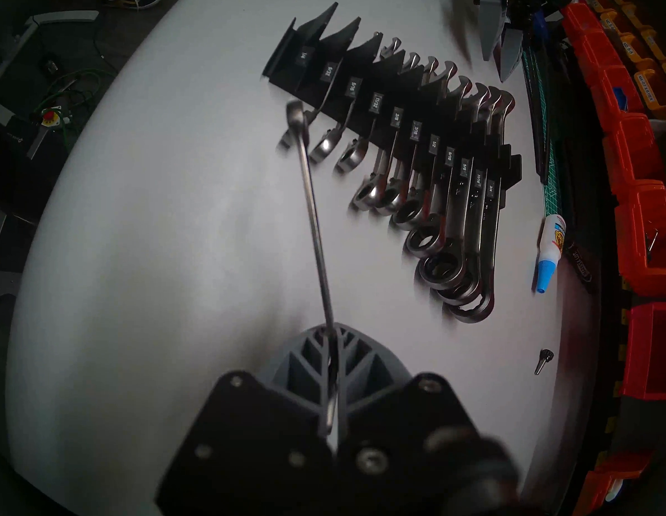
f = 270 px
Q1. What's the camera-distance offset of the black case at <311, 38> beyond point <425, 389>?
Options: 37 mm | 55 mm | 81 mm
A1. 81 mm

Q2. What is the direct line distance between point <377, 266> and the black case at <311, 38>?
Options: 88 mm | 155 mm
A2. 155 mm

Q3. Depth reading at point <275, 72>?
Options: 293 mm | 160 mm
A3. 160 mm

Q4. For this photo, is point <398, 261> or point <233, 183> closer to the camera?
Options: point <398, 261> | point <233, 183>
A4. point <233, 183>

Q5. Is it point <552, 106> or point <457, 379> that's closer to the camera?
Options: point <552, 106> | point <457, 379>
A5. point <457, 379>

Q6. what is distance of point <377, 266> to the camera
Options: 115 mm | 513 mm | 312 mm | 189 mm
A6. 189 mm

